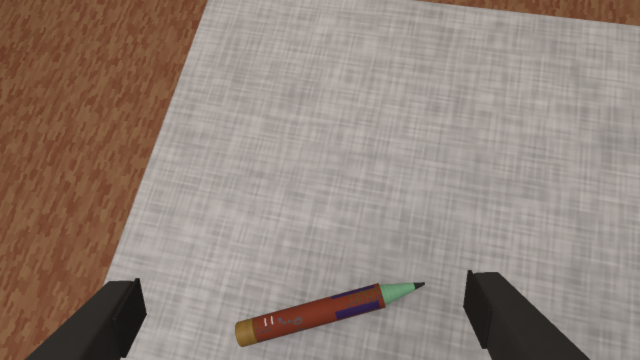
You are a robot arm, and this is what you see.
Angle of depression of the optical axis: 70 deg
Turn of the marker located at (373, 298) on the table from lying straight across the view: 15 deg
